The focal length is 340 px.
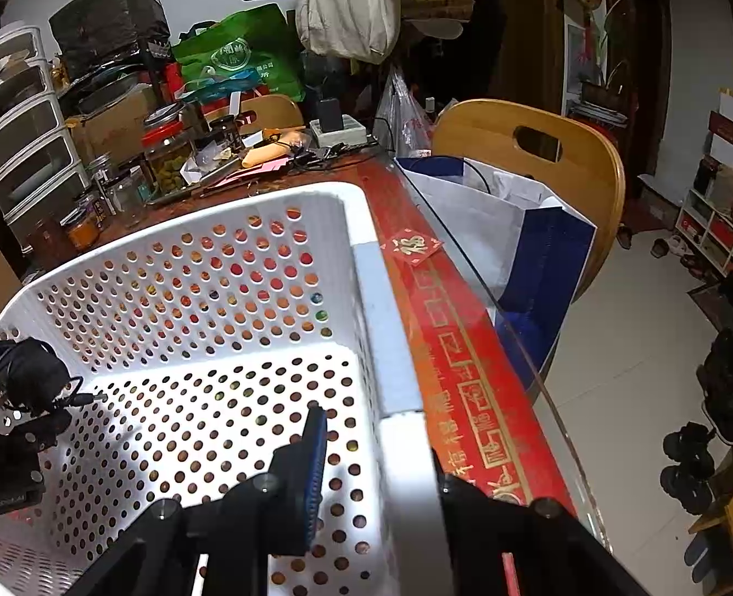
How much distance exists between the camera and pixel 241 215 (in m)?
0.191

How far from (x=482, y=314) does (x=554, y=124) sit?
1.281ft

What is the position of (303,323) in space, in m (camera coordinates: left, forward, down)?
(0.044, 0.236, 0.018)

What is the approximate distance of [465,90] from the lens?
2.800ft

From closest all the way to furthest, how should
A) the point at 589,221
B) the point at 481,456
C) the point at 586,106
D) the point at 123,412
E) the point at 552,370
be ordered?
1. the point at 481,456
2. the point at 123,412
3. the point at 589,221
4. the point at 552,370
5. the point at 586,106

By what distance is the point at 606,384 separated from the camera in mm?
1005

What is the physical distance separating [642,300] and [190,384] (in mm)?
1878

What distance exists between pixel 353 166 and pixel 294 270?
413 millimetres

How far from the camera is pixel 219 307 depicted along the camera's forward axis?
0.222 meters

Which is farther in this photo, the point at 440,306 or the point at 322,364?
the point at 440,306

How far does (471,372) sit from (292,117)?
996 mm

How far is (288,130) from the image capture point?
2.032 ft

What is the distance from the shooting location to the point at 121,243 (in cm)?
19.0

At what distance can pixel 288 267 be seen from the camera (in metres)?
0.212

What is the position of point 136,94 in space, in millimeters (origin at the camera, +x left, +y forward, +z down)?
(720, 752, -684)

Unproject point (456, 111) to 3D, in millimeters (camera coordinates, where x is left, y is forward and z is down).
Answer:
(-180, 583, -373)

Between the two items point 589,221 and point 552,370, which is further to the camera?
point 552,370

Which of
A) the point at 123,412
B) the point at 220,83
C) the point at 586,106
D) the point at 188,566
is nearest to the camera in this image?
the point at 188,566

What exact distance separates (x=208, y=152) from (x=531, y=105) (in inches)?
78.97

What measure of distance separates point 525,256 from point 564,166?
0.166m

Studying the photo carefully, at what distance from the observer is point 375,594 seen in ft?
0.414

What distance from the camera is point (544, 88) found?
1.572 m

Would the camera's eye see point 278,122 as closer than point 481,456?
No
